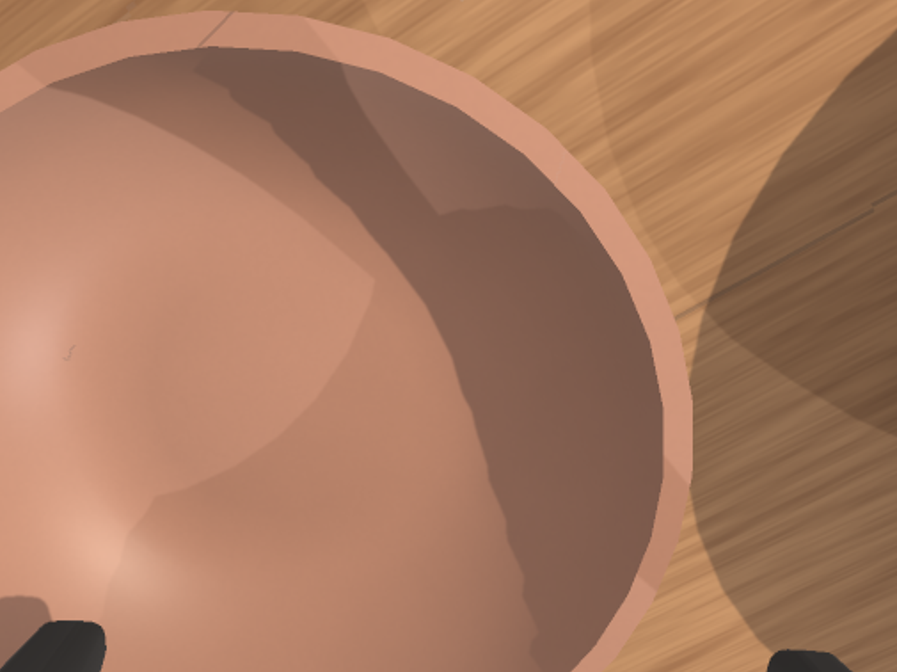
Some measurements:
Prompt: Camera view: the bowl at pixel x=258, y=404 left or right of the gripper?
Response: left

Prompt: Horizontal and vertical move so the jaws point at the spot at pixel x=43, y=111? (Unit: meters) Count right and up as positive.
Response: [-0.040, +0.058]

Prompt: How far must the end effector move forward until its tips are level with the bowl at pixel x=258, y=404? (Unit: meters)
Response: 0.027

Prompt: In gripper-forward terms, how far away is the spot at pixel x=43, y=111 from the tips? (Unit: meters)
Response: 0.008

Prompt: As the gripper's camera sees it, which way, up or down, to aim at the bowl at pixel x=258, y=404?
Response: up

